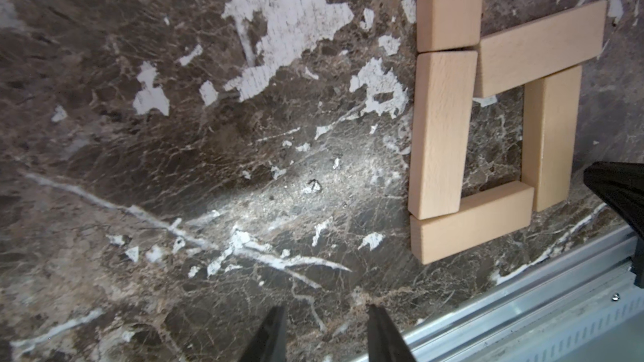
In the pointing direction, the distance still to close between the jaws and the bottom block at (495, 211) is 90 millimetres.
The lateral shift required before the jaws line up with the bottom block at (495, 211) is 113 millimetres right.
